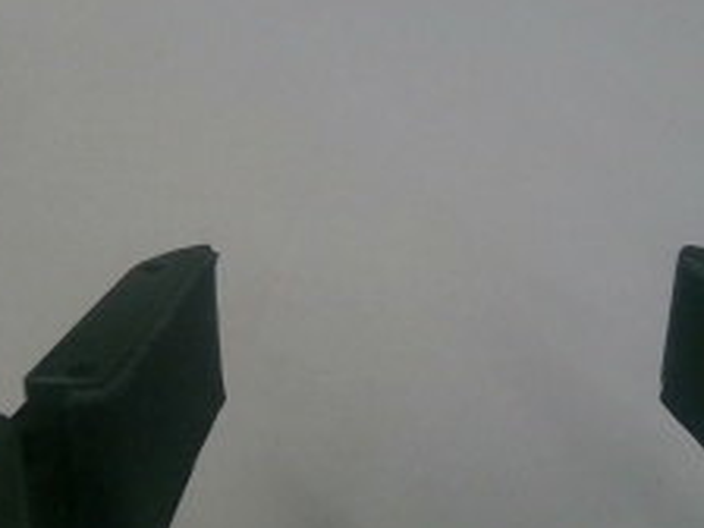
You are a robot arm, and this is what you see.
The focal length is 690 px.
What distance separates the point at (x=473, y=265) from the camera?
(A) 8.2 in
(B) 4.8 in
A
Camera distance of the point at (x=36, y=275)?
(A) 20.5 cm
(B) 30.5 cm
A
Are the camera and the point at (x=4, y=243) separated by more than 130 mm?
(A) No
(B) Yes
B
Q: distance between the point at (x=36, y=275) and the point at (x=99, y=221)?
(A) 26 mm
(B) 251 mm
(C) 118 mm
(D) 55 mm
A
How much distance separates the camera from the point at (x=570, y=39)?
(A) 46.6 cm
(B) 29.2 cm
B
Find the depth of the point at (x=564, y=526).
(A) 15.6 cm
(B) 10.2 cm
A
